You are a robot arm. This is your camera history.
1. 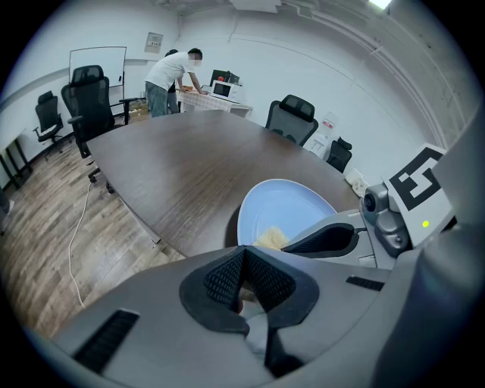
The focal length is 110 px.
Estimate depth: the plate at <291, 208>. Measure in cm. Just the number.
22.7
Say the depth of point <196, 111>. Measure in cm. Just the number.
51.4
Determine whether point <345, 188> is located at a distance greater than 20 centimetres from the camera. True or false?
True
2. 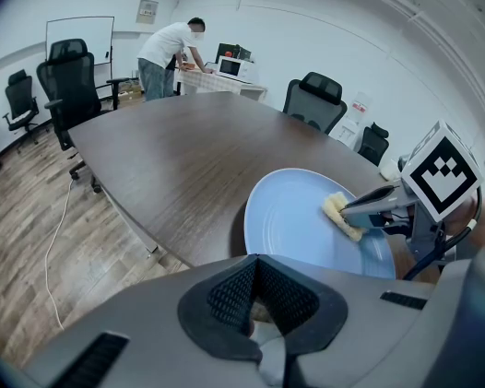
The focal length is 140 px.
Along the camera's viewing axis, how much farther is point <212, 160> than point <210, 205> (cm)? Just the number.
6.0
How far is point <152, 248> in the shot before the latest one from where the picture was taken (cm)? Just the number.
71.5
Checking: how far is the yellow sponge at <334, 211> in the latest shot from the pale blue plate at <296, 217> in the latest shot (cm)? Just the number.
7.2
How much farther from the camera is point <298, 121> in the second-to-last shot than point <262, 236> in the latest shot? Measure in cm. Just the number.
84.9
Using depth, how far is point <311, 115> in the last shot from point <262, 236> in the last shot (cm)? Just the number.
126.6
